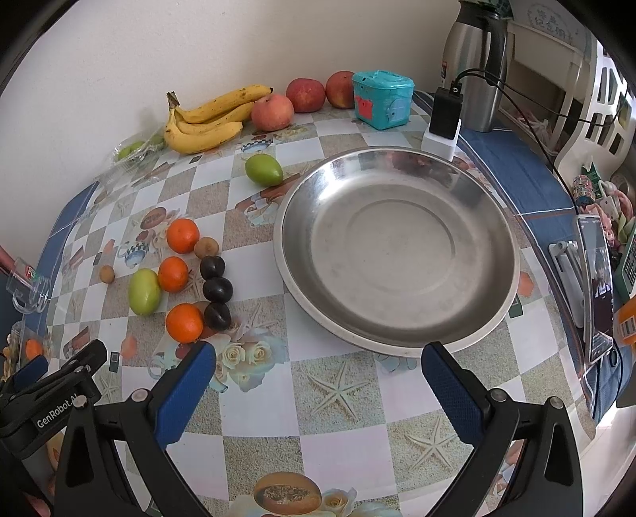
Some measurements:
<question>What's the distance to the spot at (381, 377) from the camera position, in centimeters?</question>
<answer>17.5 cm</answer>
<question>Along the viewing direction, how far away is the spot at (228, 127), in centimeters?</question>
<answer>34.7 cm</answer>
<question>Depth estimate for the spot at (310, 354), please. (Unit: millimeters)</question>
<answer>192 mm</answer>
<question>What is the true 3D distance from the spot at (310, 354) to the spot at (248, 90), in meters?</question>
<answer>0.449 m</answer>
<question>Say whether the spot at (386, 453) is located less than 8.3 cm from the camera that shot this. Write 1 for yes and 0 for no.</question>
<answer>0</answer>
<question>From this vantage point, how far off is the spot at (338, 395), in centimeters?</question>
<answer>17.3 cm</answer>
